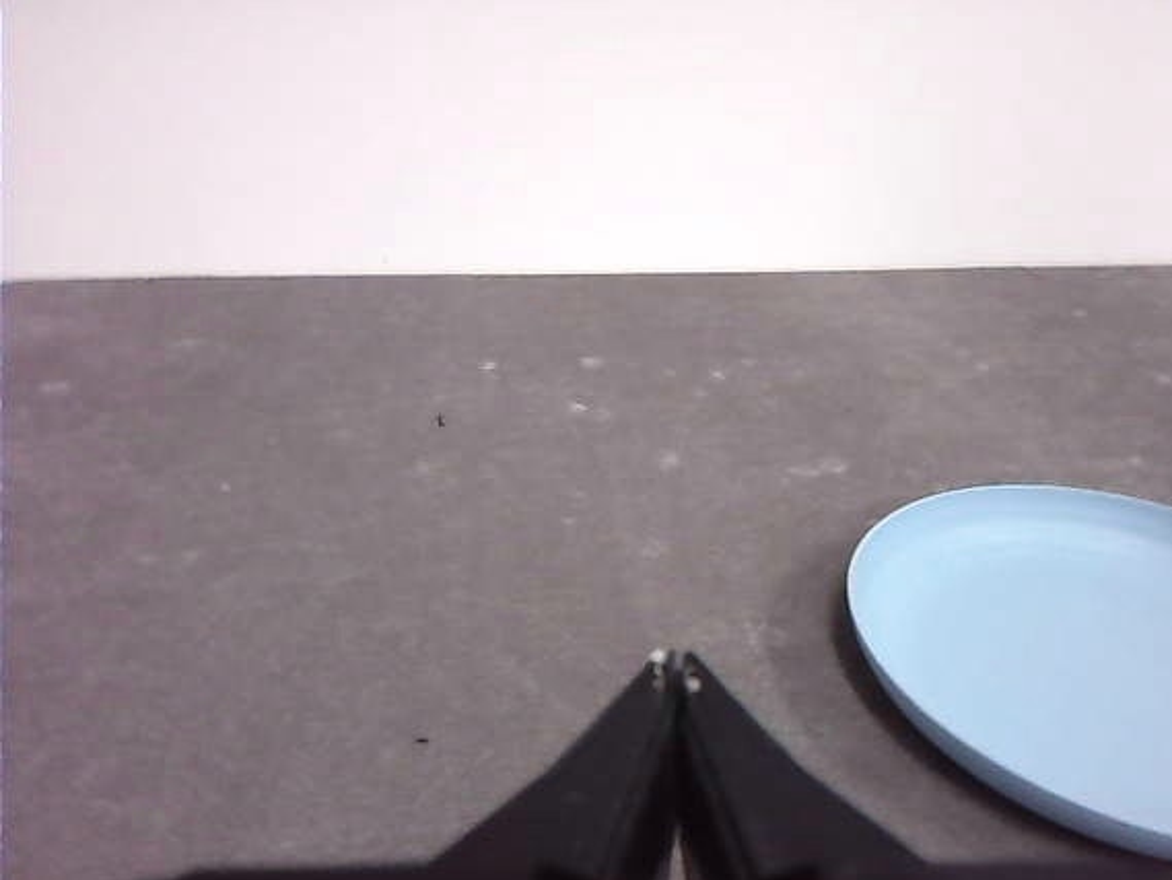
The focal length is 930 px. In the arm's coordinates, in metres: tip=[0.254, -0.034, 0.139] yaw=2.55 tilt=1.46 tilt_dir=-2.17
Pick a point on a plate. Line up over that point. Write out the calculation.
Plate: pixel (1092, 660)
Spot straight below the gripper: below the image
Error right in the image ≈ 0.162 m
Error up in the image ≈ 0.178 m
Image right, in the arm's axes = (cos(yaw), sin(yaw)) = (cos(2.55), sin(2.55)) = (-0.830, 0.558)
Image up, in the arm's axes = (-sin(yaw), cos(yaw)) = (-0.558, -0.830)
Move = error right × image right + error up × image up = 0.162 × (-0.830, 0.558) + 0.178 × (-0.558, -0.830) = (-0.234, -0.057) m
Goal = tip + move = (0.254, -0.034) + (-0.234, -0.057) = (0.020, -0.091) m
Length of the move = √((-0.234)² + (-0.057)²) = 0.241 m
Lined up already (within 0.02 m)? 0.241 ≥ 0.02, so no
